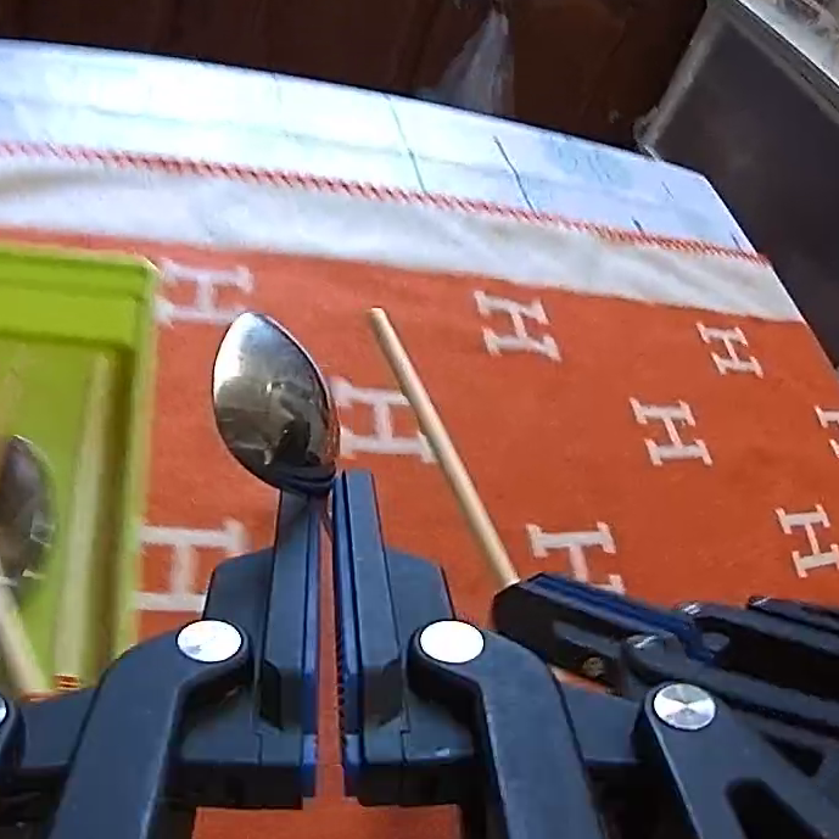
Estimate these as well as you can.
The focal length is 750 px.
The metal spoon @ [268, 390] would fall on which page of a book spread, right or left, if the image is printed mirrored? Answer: right
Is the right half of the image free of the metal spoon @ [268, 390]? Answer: yes
